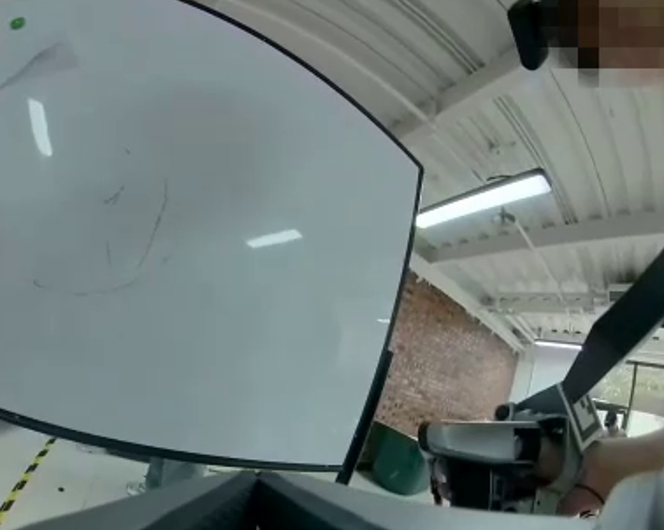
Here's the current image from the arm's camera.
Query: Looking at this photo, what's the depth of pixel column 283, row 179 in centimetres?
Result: 54 centimetres
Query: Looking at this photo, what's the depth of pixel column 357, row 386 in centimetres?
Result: 61 centimetres
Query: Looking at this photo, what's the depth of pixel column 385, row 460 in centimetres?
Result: 253 centimetres
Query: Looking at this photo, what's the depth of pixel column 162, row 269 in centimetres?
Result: 36 centimetres
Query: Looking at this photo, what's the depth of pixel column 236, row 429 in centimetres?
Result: 40 centimetres
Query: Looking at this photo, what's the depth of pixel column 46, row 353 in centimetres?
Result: 22 centimetres
